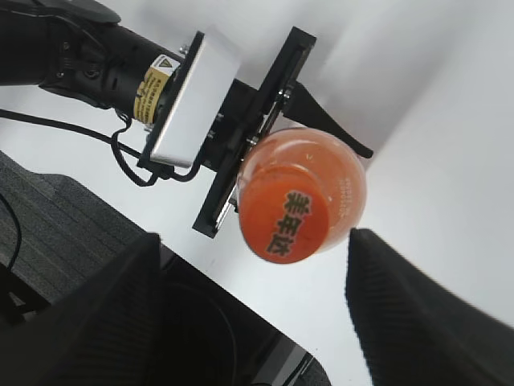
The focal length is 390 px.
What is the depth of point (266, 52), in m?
0.36
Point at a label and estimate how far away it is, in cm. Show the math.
Position in the image: (163, 67)
Edge pixels: (138, 120), (168, 56)
Size in the image = √((168 - 138)² + (120 - 56)²) = 71 px
Real size ≈ 4.8 cm
Distance = focal length × real size / size in the image = 390 × 4.8 / 71 = 26.4 cm
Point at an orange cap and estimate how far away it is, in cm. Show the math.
Position in the image: (283, 205)
Edge pixels: (278, 167), (289, 262)
Size in the image = √((289 - 278)² + (262 - 167)²) = 96 px
Real size ≈ 3.1 cm
Distance = focal length × real size / size in the image = 390 × 3.1 / 96 = 12.6 cm
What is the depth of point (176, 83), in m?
0.20
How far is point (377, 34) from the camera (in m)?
0.33
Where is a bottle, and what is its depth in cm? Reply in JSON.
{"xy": [302, 181], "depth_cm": 12.7}
